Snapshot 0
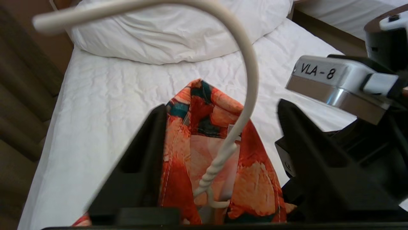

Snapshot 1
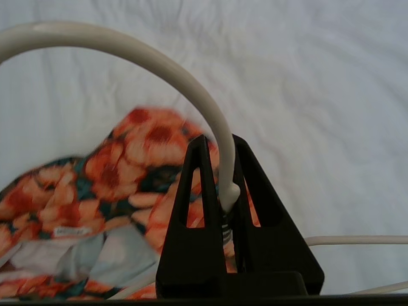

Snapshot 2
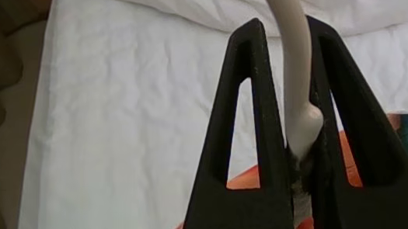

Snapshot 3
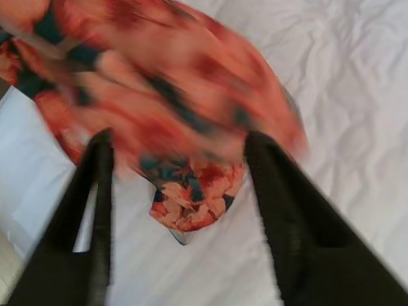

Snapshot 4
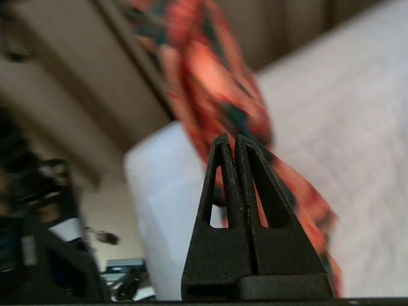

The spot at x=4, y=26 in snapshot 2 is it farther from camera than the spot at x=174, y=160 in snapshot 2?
Yes
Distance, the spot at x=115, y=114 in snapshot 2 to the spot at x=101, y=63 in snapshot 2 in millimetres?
Roughly 150 mm
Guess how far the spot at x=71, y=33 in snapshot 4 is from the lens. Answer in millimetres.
Roughly 1128 mm
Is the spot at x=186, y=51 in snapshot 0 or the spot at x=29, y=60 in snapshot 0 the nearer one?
The spot at x=186, y=51 in snapshot 0
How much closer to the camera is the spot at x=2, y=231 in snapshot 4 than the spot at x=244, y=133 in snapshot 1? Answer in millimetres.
147 mm
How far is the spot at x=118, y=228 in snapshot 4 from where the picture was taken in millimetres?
Roughly 1703 mm
